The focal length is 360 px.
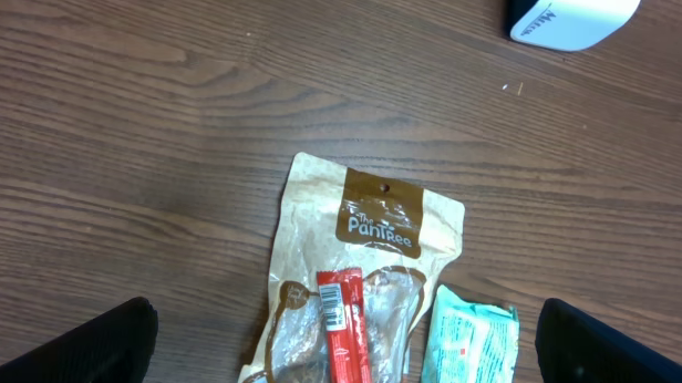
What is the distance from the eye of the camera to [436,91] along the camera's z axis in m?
0.317

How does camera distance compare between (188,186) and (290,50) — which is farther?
(290,50)

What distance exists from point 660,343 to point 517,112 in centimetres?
28.3

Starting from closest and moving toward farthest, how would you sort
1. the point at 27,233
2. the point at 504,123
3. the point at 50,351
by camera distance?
1. the point at 50,351
2. the point at 27,233
3. the point at 504,123

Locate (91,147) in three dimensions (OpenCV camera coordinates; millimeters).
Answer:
(-178, -31, 255)

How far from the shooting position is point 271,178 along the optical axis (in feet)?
0.926

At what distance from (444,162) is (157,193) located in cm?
23.3

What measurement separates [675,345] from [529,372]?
17.6 centimetres

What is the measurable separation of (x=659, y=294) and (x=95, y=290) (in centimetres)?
51.7

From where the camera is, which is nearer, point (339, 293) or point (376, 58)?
point (339, 293)

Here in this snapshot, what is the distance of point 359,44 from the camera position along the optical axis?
30.2 centimetres

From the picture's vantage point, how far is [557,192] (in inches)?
13.47

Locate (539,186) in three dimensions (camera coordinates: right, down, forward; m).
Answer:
(0.188, -0.005, 0.337)

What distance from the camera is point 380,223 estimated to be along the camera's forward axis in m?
0.276

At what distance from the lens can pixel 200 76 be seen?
0.273 m

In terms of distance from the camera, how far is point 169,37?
0.884 feet

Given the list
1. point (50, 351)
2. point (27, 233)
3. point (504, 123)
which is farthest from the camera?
point (504, 123)

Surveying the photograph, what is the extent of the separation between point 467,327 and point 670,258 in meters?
0.260

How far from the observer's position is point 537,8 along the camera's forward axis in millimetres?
292

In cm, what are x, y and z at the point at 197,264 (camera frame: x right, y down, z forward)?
(-10.7, 5.4, 26.9)

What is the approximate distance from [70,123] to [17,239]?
87 mm

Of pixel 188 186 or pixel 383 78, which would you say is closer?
pixel 188 186

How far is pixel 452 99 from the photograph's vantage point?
1.050 ft
